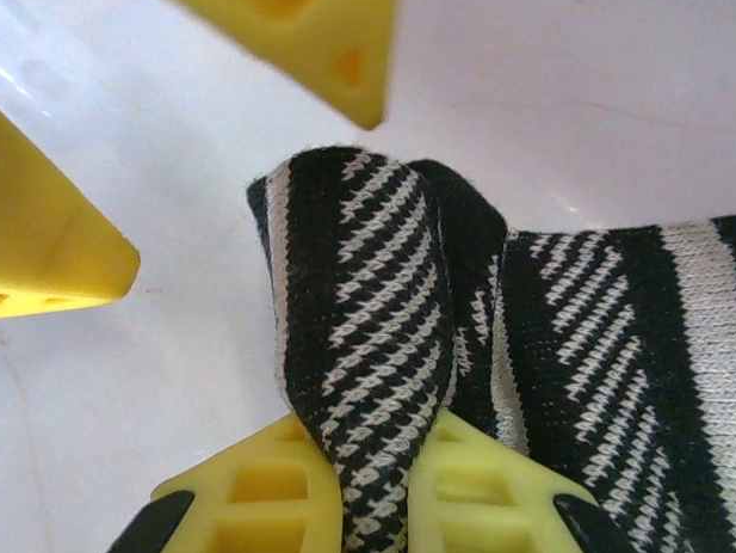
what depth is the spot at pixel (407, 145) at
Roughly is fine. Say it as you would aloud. Fifteen centimetres.
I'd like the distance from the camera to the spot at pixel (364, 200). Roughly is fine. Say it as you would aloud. Eight centimetres.
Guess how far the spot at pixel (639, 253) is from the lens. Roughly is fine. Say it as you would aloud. Twelve centimetres.
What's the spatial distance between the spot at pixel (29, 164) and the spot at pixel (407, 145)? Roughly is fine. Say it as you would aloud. Ten centimetres.
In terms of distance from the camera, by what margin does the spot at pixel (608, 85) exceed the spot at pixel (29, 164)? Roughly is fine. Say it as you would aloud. Four centimetres.
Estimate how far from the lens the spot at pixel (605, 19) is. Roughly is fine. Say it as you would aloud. Fifteen centimetres.
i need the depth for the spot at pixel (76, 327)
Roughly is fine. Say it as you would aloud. Fifteen centimetres.
